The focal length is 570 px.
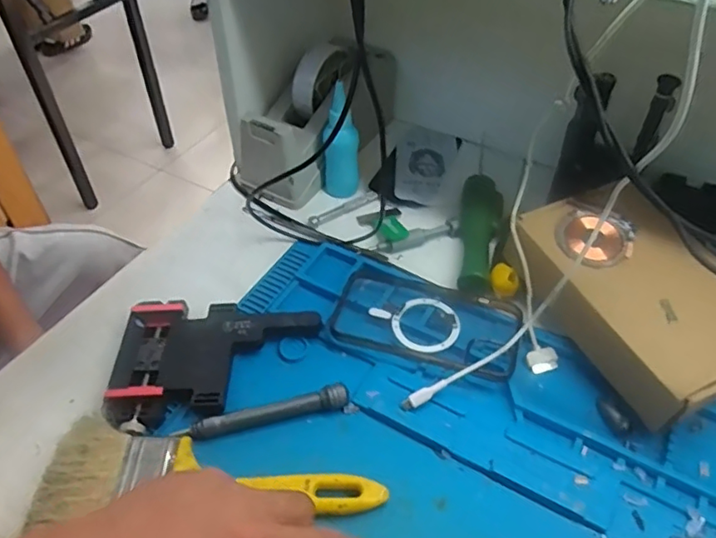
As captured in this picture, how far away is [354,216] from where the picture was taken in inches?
23.07

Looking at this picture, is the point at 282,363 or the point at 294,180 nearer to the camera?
the point at 282,363

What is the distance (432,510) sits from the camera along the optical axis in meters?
0.382

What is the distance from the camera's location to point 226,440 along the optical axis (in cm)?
41.6

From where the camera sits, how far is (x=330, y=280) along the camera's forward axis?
522 mm

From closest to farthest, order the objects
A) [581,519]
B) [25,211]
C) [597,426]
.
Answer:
[581,519], [597,426], [25,211]

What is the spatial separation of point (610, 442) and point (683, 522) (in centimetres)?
6.3

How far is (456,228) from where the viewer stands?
0.560m

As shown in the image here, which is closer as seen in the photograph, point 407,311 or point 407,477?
point 407,477

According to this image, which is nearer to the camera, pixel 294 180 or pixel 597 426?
pixel 597 426

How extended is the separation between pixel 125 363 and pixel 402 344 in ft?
0.711

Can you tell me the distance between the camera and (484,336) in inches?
18.35

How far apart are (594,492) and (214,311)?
313 mm

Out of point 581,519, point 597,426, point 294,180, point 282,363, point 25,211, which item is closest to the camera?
point 581,519

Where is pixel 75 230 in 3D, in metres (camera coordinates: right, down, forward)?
(-0.414, -0.057, 0.840)

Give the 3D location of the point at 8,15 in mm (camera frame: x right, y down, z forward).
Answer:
(-777, -563, 1275)

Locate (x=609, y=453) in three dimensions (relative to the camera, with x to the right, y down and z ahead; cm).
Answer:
(17.7, 13.0, 40.5)

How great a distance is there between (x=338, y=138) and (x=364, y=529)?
356mm

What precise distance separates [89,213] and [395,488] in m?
1.618

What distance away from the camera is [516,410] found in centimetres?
42.5

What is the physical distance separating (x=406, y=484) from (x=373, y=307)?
0.481 ft

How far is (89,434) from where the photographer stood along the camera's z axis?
0.392 m

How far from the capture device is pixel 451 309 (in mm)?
485
